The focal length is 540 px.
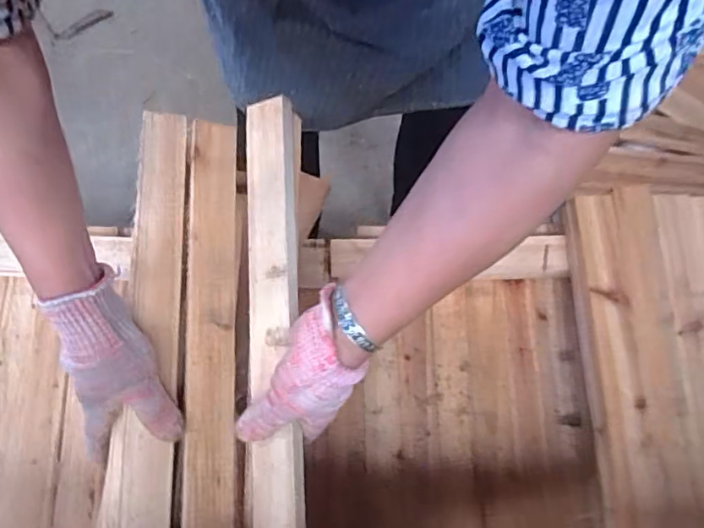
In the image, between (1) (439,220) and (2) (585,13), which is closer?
(2) (585,13)

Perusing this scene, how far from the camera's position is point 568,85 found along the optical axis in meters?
0.271

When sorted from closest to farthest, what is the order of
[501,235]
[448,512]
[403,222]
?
1. [501,235]
2. [403,222]
3. [448,512]

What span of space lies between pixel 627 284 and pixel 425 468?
0.993 feet

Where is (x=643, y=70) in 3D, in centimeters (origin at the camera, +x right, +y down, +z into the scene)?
(13.1, -8.6, 26.6)

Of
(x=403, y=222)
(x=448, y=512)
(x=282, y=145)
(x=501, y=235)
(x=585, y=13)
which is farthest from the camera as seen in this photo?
(x=448, y=512)

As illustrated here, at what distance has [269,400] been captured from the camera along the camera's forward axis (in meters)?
0.421

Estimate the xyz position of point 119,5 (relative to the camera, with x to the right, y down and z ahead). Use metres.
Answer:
(-0.555, -0.607, 1.319)

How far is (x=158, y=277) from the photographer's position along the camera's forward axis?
0.480 m

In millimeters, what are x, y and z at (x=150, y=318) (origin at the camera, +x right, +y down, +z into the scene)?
(-178, 49, 462)

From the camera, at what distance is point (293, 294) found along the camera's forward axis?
18.95 inches

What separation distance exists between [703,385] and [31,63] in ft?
2.226

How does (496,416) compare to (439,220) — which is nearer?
(439,220)

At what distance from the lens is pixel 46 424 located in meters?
0.566

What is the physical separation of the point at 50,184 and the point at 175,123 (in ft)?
0.605

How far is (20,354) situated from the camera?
0.589 metres

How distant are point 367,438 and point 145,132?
1.313 ft

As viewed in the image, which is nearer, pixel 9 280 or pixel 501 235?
pixel 501 235

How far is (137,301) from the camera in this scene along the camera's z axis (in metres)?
0.464

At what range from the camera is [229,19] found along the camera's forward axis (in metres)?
0.574

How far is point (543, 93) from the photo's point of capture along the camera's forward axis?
284mm

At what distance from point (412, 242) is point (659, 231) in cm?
40.4

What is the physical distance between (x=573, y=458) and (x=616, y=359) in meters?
0.130
